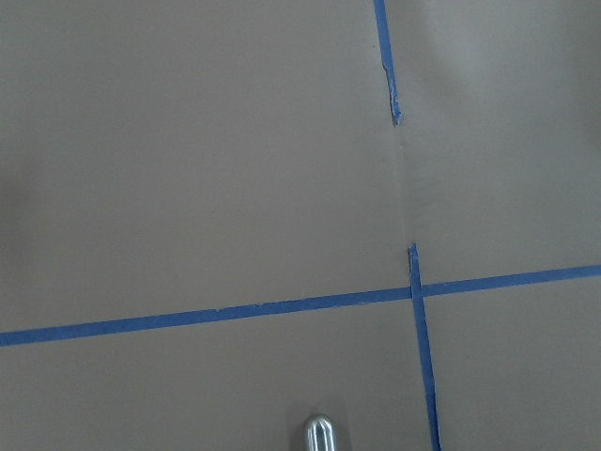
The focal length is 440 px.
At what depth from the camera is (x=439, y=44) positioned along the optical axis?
0.403 m

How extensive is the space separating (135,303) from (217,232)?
0.083 metres

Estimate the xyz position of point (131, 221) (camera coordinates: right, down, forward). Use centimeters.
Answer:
(-13.3, -0.5, 34.4)

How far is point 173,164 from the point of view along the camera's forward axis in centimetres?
35.4

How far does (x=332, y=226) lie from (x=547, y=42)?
0.922ft

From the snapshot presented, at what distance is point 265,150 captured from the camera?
367 mm

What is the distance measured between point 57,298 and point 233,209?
14.8 centimetres

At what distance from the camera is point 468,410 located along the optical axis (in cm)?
36.5

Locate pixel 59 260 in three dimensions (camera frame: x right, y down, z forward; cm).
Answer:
(-18.4, 2.5, 33.3)

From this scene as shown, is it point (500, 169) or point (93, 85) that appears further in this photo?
point (500, 169)

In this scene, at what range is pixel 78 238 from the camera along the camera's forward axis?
33.7 cm

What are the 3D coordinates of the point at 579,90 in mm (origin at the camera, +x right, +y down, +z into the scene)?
(269, -132, 419)

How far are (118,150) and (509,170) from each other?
33.9 centimetres

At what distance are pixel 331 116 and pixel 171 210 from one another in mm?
158

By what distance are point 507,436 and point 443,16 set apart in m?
0.378

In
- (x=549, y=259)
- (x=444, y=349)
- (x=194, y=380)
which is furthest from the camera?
(x=549, y=259)

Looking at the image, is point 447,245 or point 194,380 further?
point 447,245

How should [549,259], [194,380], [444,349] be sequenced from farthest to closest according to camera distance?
[549,259] > [444,349] > [194,380]

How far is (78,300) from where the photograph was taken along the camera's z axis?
331mm

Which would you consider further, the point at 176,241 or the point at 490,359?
the point at 490,359

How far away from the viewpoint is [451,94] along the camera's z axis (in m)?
0.399

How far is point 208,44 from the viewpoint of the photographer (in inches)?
14.62

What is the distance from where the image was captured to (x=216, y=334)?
343mm
